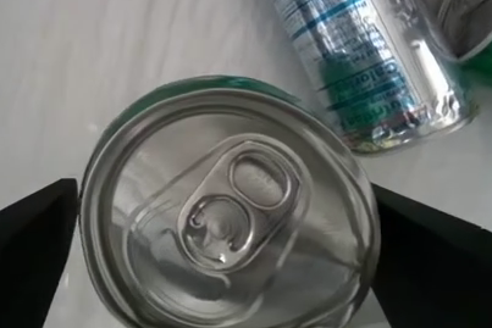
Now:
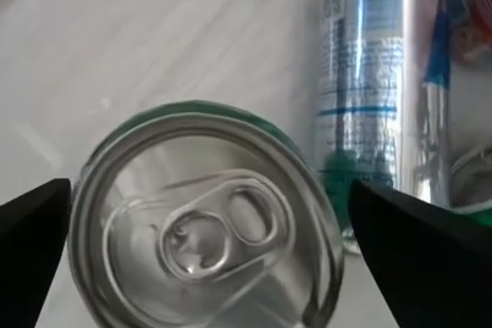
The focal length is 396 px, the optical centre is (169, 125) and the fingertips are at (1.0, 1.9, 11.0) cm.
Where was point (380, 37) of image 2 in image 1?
out of view
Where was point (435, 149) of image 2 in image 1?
[416, 13]
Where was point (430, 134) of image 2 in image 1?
[405, 2]
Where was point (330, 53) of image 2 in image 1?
out of view
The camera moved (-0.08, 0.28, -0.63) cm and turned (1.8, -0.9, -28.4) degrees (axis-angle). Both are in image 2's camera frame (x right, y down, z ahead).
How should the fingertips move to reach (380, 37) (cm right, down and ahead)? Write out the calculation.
Match in image 1: out of view, so can't triangulate
Depth by eye ≈ 15.2 cm
Right of the camera = (x − centre x) × depth ÷ focal length = (380 − 169) × 15.2 ÷ 396 = 8.1 cm
Down from the camera = (y − centre y) × depth ÷ focal length = (37 − 125) × 15.2 ÷ 396 = -3.4 cm
Offset = (right, down, depth) − fingertips = (8.1, -3.4, 15.2) − (1.0, 1.9, 11.0) = (7.1, -5.3, 4.2) cm
Between the fingers? no
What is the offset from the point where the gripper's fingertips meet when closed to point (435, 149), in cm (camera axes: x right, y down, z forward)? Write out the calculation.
Match in image 1: (416, 13)
Lens distortion: small
Without the rotation = (416, 13) rotated by (-1.8, 0.9, 28.4) degrees = (444, 158)
Disparity in x = 444 − 435 = 9 px, too small to triangulate
Depth by eye ≈ 14.3 cm
Right of the camera = (x − centre x) × depth ÷ focal length = (435 − 169) × 14.3 ÷ 396 = 9.6 cm
Down from the camera = (y − centre y) × depth ÷ focal length = (149 − 125) × 14.3 ÷ 396 = 0.9 cm
Offset = (right, down, depth) − fingertips = (9.6, 0.9, 14.3) − (1.0, 1.9, 11.0) = (8.6, -1.0, 3.3) cm
Between the fingers? no
